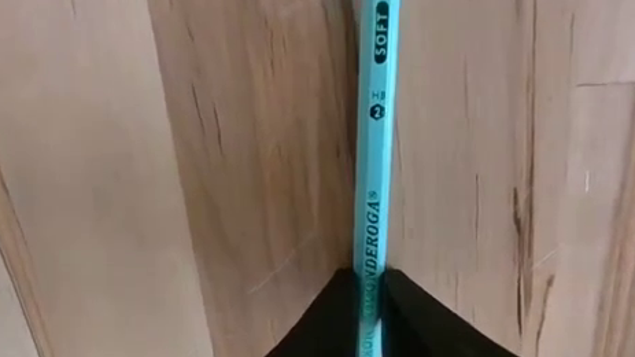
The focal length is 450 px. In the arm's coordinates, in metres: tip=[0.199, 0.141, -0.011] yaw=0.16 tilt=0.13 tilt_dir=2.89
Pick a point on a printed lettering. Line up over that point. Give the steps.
Printed lettering: pixel (366, 261)
Going straight down, the gripper lands at: (374, 277)
Offset right in the image ≈ -0.002 m
Offset up in the image ≈ 0.008 m
Image right, in the arm's axes = (cos(yaw), sin(yaw)) = (cos(0.16), sin(0.16)) = (0.987, 0.159)
Image up, in the arm's axes = (-sin(yaw), cos(yaw)) = (-0.159, 0.987)
Move = offset right × image right + offset up × image up = -0.002 × (0.987, 0.159) + 0.008 × (-0.159, 0.987) = (-0.003, 0.008) m
Goal = tip + move = (0.199, 0.141) + (-0.003, 0.008) = (0.196, 0.149) m
Distance to move = √((-0.003)² + 0.008²) = 0.009 m
Lined up to begin with (within 0.02 m)? 0.009 < 0.02, so yes
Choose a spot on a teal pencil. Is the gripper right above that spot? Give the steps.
Teal pencil: pixel (372, 170)
Going straight down, the gripper lands at: (374, 277)
Offset right in the image ≈ -0.001 m
Offset up in the image ≈ 0.030 m
Image right, in the arm's axes = (cos(yaw), sin(yaw)) = (cos(0.16), sin(0.16)) = (0.987, 0.159)
Image up, in the arm's axes = (-sin(yaw), cos(yaw)) = (-0.159, 0.987)
Move = offset right × image right + offset up × image up = -0.001 × (0.987, 0.159) + 0.030 × (-0.159, 0.987) = (-0.006, 0.029) m
Goal = tip + move = (0.199, 0.141) + (-0.006, 0.029) = (0.193, 0.170) m
Distance to move = √((-0.006)² + 0.029²) = 0.030 m
Lined up (within 0.02 m)? 0.030 ≥ 0.02, so no
